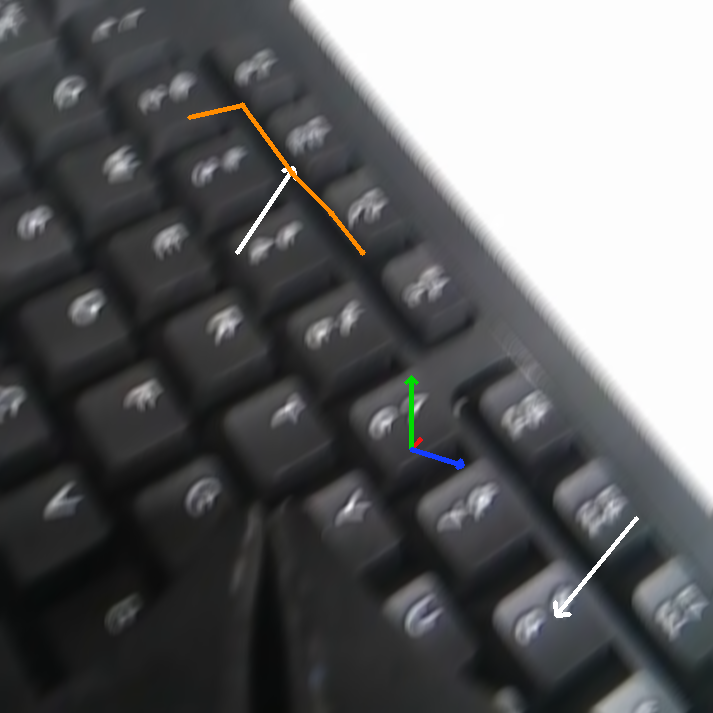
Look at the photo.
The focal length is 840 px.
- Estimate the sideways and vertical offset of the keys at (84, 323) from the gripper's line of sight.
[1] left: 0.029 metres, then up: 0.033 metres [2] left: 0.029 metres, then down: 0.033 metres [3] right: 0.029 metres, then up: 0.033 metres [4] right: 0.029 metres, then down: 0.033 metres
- 1
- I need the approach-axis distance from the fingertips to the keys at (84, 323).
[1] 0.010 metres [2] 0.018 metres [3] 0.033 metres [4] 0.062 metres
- 3
